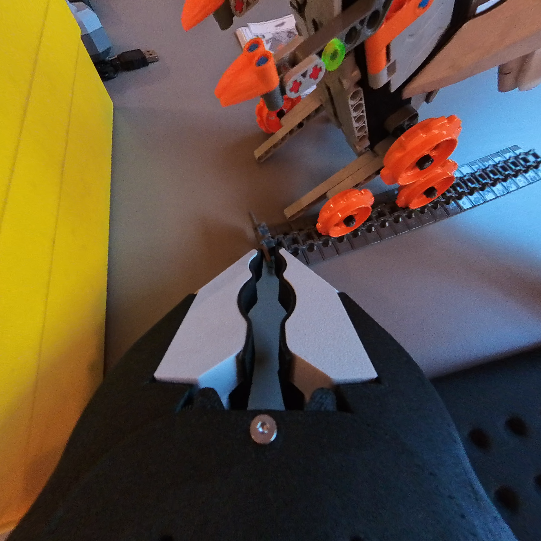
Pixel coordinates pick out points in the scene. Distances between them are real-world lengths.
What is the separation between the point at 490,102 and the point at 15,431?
415 mm

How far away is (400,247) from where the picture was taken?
0.565ft

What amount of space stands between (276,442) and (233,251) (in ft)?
0.438

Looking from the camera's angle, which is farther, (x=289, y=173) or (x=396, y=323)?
(x=289, y=173)

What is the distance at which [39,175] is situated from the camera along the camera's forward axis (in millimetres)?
108

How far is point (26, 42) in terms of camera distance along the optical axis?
0.112 meters

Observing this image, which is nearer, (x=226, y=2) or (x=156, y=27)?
(x=226, y=2)

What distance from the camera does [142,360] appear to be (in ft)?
0.226

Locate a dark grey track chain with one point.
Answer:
(380, 225)

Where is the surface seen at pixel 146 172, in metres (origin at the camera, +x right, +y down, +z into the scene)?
(-0.104, -0.083, 0.191)

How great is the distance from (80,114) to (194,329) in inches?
6.96

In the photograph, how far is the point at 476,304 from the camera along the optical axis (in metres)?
0.158

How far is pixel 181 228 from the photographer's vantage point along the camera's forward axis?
0.174 metres

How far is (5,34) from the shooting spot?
3.92 inches

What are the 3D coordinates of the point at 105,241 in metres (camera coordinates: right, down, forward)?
(-0.116, -0.020, 0.160)

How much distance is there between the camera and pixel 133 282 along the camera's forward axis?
158 mm

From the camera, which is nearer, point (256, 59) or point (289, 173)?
point (256, 59)

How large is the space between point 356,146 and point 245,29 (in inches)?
9.66
